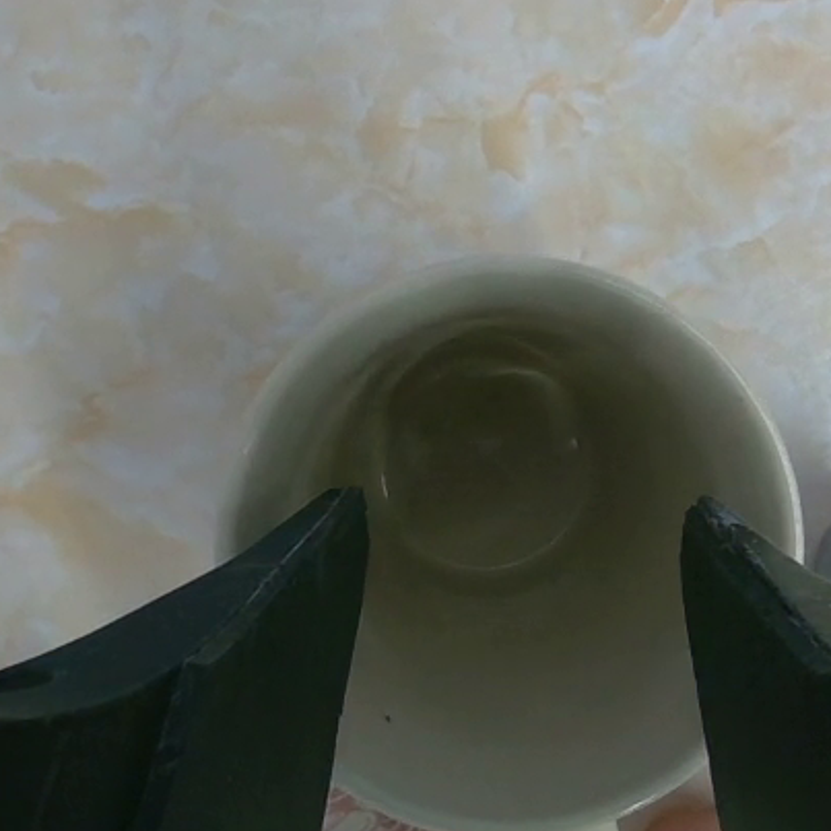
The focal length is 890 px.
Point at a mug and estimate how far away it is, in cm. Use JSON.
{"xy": [528, 413], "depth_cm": 27.1}
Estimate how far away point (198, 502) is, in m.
0.27
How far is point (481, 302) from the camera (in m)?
0.15
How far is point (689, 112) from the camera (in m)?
0.28
